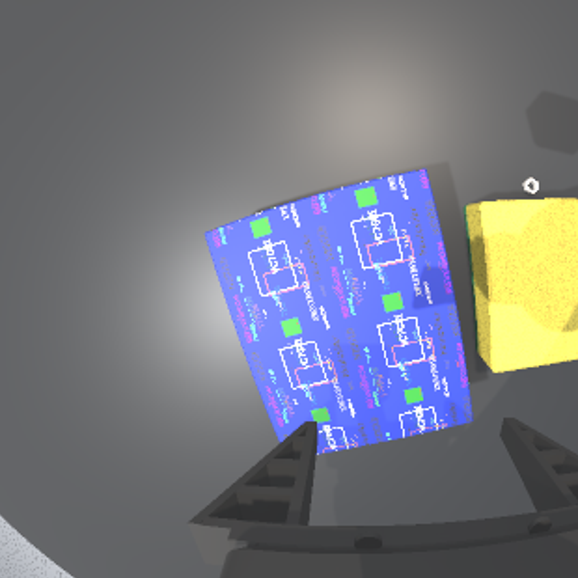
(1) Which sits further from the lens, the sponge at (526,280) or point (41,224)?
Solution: point (41,224)
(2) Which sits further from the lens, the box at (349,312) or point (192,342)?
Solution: point (192,342)
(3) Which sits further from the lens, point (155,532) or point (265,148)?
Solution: point (155,532)
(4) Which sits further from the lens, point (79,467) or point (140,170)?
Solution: point (79,467)
